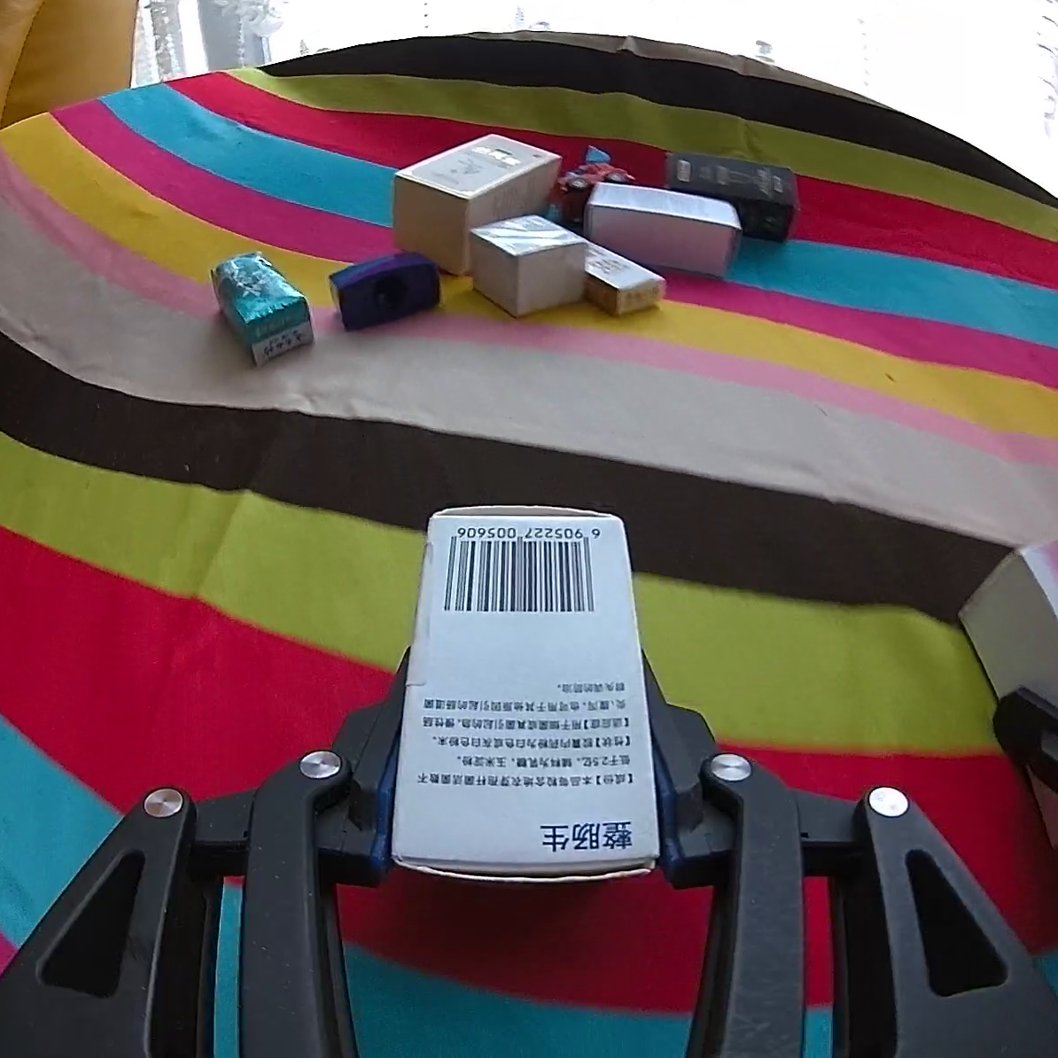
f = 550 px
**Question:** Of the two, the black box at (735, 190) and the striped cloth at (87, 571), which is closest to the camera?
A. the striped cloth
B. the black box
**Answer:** A

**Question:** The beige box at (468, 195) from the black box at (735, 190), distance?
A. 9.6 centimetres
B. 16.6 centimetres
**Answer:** B

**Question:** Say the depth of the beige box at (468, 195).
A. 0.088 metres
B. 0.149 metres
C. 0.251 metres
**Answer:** C

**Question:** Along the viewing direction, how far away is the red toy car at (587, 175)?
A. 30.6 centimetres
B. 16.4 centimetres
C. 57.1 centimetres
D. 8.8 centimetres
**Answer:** A

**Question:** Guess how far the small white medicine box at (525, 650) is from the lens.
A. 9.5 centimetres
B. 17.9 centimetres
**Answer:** A

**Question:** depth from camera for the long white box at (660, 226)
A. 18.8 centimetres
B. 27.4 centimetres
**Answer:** B

